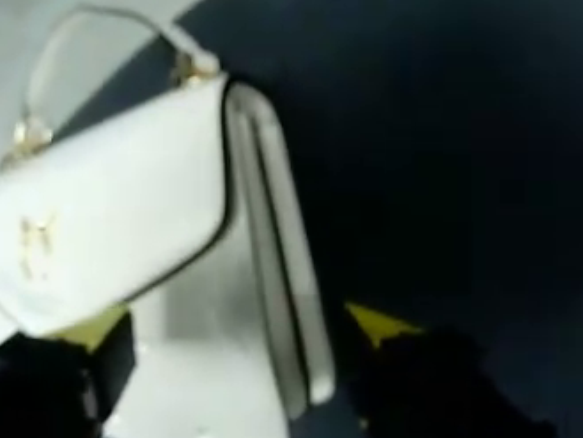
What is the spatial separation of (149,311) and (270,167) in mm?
66

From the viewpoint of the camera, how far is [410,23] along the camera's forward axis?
134 mm

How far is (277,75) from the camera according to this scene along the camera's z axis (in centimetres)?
15.3

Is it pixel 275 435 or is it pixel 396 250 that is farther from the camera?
pixel 396 250

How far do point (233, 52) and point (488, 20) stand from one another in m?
0.115

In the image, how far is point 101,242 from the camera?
11.6 centimetres

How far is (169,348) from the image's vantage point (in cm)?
11.0

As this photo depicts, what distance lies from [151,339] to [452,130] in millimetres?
130

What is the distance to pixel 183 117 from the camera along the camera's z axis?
0.108 meters

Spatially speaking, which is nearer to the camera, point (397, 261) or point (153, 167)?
point (153, 167)

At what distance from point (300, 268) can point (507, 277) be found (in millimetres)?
83

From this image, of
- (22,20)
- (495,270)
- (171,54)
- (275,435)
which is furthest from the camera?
(22,20)

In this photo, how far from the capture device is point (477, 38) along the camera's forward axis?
0.125 m

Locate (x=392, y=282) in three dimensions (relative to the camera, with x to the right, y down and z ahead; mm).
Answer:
(40, 26, 146)

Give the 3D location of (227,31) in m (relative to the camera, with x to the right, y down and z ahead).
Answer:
(-0.028, -0.087, 0.159)

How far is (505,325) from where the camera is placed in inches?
5.19

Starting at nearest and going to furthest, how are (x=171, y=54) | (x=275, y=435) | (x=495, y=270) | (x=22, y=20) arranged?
(x=275, y=435) < (x=495, y=270) < (x=171, y=54) < (x=22, y=20)

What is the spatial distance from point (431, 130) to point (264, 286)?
0.283ft

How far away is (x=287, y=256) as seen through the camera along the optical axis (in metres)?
0.134

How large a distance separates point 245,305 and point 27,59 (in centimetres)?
180.9

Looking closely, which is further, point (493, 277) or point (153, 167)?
point (493, 277)

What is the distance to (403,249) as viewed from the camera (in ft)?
0.471

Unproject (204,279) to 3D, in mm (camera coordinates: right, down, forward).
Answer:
(-25, 18, 106)
